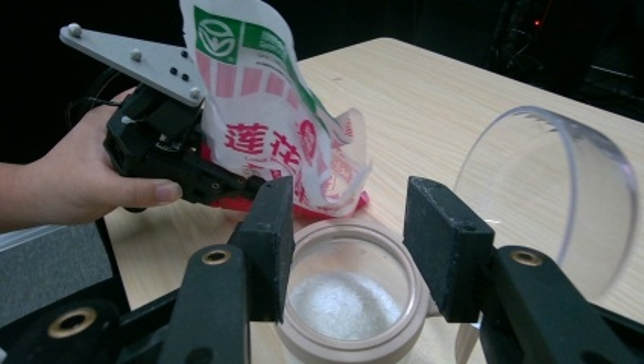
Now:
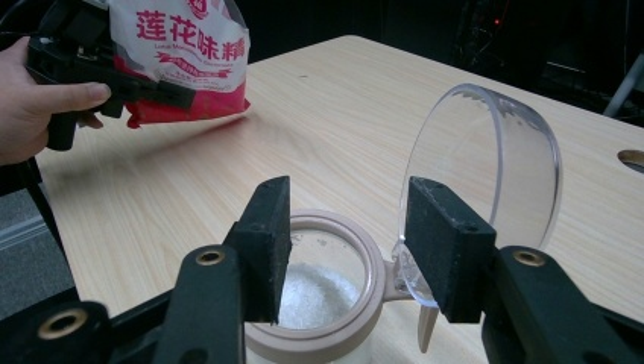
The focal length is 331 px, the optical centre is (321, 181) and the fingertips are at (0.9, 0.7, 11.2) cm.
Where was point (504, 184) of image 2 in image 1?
[578, 212]
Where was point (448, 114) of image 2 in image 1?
[505, 132]
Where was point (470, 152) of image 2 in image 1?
[525, 169]
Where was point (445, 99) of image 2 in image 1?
[504, 118]
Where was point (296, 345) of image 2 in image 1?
[338, 354]
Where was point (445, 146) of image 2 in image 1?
[499, 162]
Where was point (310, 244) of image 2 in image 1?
[349, 253]
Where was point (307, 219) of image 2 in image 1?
[345, 228]
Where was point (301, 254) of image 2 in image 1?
[339, 262]
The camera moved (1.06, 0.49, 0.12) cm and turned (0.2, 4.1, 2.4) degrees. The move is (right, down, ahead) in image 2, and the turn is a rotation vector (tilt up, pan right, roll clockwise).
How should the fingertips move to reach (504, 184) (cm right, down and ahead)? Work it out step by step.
Match in image 1: (578, 212)
Lens distortion: small
Corrected for the turn = (578, 212) rotated by (-0.2, -4.1, -2.4) degrees = (543, 202)
Disparity in x = 543 − 504 = 39 px
Pixels from centre = 543 − 321 = 222 px
Depth = (focal length × move right − pixels from centre × move ahead) ÷ disparity = (331 × 1.06 − 222 × 0.12) ÷ 39 = (350.86 − 26.64) ÷ 39 = 324.22 ÷ 39 = 8.3 cm
Right of the camera = (x − centre x) × depth ÷ focal length = (504 − 321) × 8.3 ÷ 331 = 4.6 cm
Down from the camera = (y − centre y) × depth ÷ focal length = (184 − 181) × 8.3 ÷ 331 = 0.1 cm
From the fingertips = (right, down, depth) − fingertips = (4.6, 0.1, 8.3) − (0.9, 0.7, 11.2) = (3.7, -0.6, -2.9) cm
Would closing now pinch that exact spot? maybe
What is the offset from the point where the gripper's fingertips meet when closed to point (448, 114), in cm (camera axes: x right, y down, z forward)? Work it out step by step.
Match in image 1: (505, 132)
Lens distortion: small
Corrected for the turn = (505, 132) rotated by (-0.2, -4.1, -2.4) degrees = (473, 128)
Disparity in x = 473 − 448 = 25 px
Pixels from centre = 473 − 321 = 152 px
Depth = (focal length × move right − pixels from centre × move ahead) ÷ disparity = (331 × 1.06 − 152 × 0.12) ÷ 25 = (350.86 − 18.24) ÷ 25 = 332.62 ÷ 25 = 13.3 cm
Right of the camera = (x − centre x) × depth ÷ focal length = (448 − 321) × 13.3 ÷ 331 = 5.1 cm
Down from the camera = (y − centre y) × depth ÷ focal length = (114 − 181) × 13.3 ÷ 331 = -2.7 cm
From the fingertips = (right, down, depth) − fingertips = (5.1, -2.7, 13.3) − (0.9, 0.7, 11.2) = (4.2, -3.4, 2.1) cm
Would closing now pinch that exact spot? no
